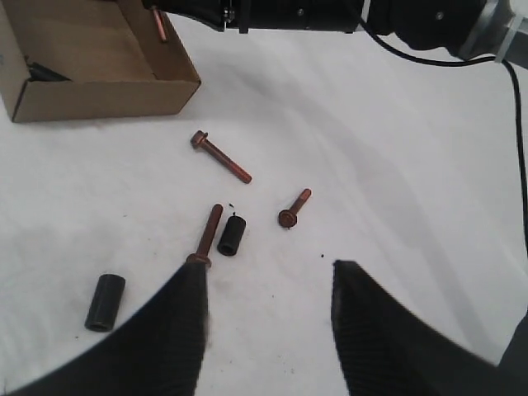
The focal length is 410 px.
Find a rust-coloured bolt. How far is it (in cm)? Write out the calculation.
Location: (199, 140)
Endpoints: (194, 135), (244, 182)
Apparent size = sqrt((244 - 194)^2 + (182 - 135)^2) = 69 px
True size ≈ 6.9 cm
Depth = focal length * true size / apparent size = 410 * 6.9 / 69 = 41.0 cm
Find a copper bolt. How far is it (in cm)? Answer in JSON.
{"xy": [200, 256], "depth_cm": 32.8}
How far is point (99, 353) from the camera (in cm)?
7.2
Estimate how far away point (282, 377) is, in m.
0.330
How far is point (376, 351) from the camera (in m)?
0.080
